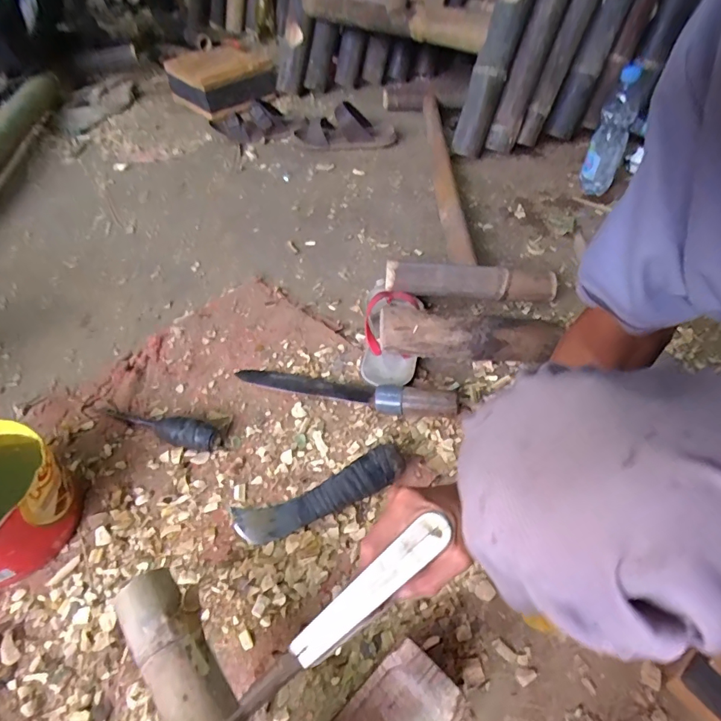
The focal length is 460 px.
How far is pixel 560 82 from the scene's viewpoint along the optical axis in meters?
0.952

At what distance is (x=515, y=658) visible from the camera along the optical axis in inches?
17.04

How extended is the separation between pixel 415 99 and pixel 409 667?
1.227 metres

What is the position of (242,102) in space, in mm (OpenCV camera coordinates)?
(-287, -630, 1110)

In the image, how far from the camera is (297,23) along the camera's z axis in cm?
101.9

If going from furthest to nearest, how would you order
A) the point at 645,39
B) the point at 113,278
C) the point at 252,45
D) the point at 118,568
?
the point at 252,45
the point at 645,39
the point at 113,278
the point at 118,568

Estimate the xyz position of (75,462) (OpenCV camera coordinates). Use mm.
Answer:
(-357, 127, 569)

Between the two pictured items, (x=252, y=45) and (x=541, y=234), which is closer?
(x=541, y=234)

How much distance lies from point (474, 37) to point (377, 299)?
76.4cm

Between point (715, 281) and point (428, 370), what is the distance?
41.6 centimetres

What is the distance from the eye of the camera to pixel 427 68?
1.216m

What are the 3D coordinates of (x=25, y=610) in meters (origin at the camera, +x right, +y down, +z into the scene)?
(-0.337, 0.252, 0.458)

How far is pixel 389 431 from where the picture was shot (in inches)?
23.11

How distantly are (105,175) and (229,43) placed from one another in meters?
0.494

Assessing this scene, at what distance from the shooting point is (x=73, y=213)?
0.912m

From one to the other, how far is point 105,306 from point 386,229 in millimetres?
514

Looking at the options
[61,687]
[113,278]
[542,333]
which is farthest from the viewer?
[113,278]

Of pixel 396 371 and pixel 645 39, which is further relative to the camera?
pixel 645 39

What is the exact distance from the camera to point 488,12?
1026mm

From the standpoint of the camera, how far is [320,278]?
78.4cm

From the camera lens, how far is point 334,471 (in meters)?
0.554

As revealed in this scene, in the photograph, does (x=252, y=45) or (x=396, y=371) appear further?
(x=252, y=45)

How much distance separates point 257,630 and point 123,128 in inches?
49.06
